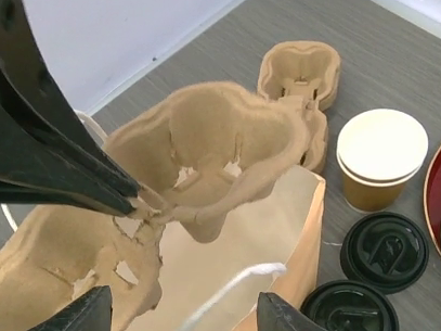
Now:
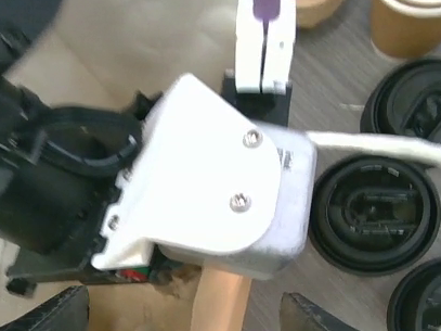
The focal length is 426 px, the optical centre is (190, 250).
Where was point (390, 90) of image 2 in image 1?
[359, 234]
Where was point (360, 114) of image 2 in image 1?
[339, 249]
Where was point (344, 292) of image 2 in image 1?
out of view
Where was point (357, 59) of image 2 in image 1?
[334, 209]
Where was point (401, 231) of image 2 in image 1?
out of view
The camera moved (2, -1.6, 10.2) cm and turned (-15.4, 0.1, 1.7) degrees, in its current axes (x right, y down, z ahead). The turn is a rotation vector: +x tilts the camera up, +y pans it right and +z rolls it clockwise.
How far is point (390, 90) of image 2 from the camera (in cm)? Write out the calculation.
Match in image 1: (359, 234)
Lens distortion: small
With the camera's turn undone = (359, 234) rotated by (15.4, -0.1, -1.7) degrees = (364, 110)
Shift in x = 364 - 390 = -26 px
Pixels from centre = 364 - 190 = 174 px
Depth = (focal length × move right - pixels from centre × move ahead) / shift = (426 × 2 - 174 × 10.2) / (-26) = (852 - 1774.8) / (-26) = -922.8 / (-26) = 35.5 cm
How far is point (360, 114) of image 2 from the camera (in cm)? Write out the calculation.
Match in image 1: (339, 249)
Lens distortion: small
With the camera's turn undone = (339, 249) rotated by (15.4, -0.1, -1.7) degrees = (342, 127)
Shift in x = 342 - 360 = -18 px
Pixels from centre = 342 - 190 = 152 px
Depth = (focal length × move right - pixels from centre × move ahead) / shift = (426 × 2 - 152 × 10.2) / (-18) = (852 - 1550.4) / (-18) = -698.4 / (-18) = 38.8 cm
